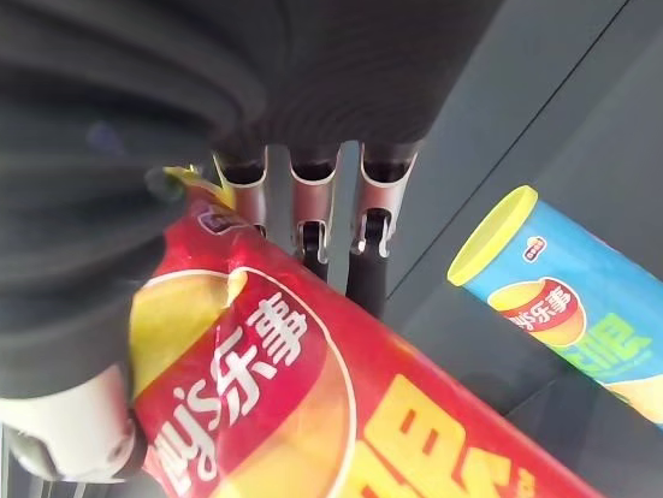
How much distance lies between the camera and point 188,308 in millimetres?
85

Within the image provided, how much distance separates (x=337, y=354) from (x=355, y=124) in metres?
0.047

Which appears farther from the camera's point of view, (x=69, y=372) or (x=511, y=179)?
(x=511, y=179)

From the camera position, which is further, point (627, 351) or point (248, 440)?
point (627, 351)

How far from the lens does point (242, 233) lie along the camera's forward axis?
0.323 feet

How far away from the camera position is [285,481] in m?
0.068

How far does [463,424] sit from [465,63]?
2.77 inches

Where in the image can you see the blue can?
(581, 315)

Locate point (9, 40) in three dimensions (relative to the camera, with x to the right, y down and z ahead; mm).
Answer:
(-33, -22, 38)

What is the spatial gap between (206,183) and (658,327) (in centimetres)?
24.4

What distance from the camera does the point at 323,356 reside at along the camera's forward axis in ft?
0.259

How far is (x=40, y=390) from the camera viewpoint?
0.190 feet

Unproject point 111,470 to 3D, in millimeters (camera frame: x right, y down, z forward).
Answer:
(-45, 45, 71)

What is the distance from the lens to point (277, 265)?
0.302ft

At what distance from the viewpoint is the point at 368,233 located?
0.124m

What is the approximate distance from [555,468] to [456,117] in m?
0.398

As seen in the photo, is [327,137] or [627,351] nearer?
[327,137]

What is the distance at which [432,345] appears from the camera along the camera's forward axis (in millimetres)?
528
